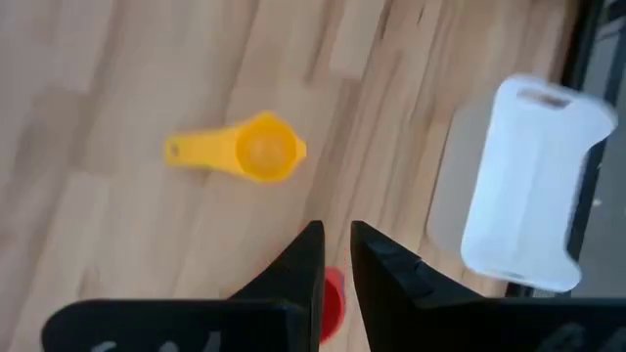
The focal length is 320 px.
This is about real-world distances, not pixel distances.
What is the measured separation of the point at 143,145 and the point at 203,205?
0.089 meters

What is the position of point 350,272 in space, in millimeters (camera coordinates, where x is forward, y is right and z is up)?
(367, 46, -108)

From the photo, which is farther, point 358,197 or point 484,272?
point 358,197

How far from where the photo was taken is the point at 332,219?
0.363 metres

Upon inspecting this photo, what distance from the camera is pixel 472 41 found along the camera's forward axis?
1.274ft

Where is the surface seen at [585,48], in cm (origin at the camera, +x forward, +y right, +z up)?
(39.8, 34.7, 16.5)

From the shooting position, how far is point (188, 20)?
338mm

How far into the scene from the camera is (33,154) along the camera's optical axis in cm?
31.6

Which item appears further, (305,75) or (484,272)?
(305,75)

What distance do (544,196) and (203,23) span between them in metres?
0.438

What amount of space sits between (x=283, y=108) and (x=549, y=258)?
336 mm

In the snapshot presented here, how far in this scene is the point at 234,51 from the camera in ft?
1.133

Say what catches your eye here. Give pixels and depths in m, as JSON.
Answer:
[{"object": "basket", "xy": [528, 186], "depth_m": 0.394}]

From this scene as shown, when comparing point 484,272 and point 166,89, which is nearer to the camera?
point 484,272

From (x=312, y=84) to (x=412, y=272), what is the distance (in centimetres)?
31.6

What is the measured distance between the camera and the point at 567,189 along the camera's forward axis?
1.158 ft

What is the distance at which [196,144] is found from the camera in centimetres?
31.2

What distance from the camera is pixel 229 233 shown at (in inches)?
13.63
